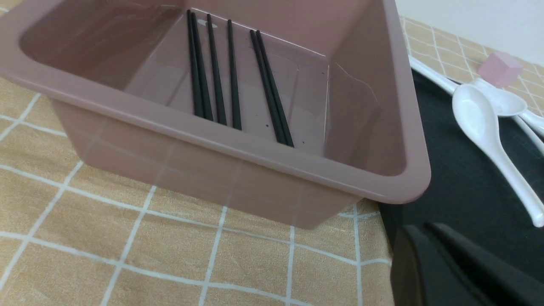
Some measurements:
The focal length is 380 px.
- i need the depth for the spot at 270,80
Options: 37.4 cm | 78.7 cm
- 37.4 cm
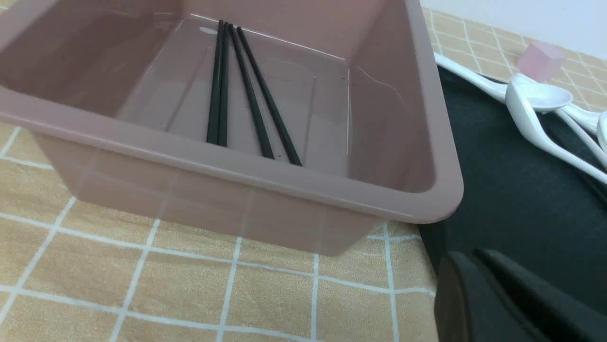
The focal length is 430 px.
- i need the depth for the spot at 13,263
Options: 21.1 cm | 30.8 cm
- 21.1 cm
